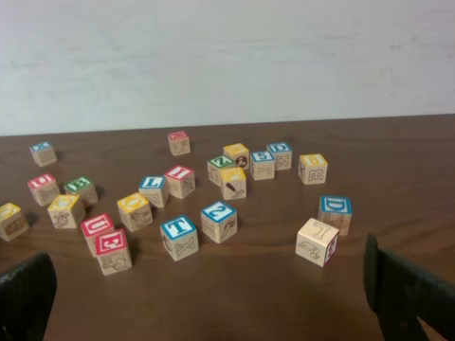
- Depth of the pale yellow-faced wooden cube seen at x=133, y=205 from the viewer?
(a) 0.173 m
(b) 1.578 m
(c) 0.361 m
(d) 0.755 m
- c
- What's the pale yellow-faced wooden cube seen at x=133, y=205's width?
(a) 0.036 m
(b) 0.061 m
- a
- Kindly provide the distance between the blue-numbered wooden cube seen at x=336, y=205 and the pale yellow-faced wooden cube seen at x=133, y=205.
(a) 0.054 m
(b) 0.111 m
(c) 0.229 m
(d) 0.471 m
- c
- The green-faced cube seen at x=81, y=188 and the blue-numbered wooden cube seen at x=336, y=205: which of them is farther from the lens?
(a) the blue-numbered wooden cube
(b) the green-faced cube
- b
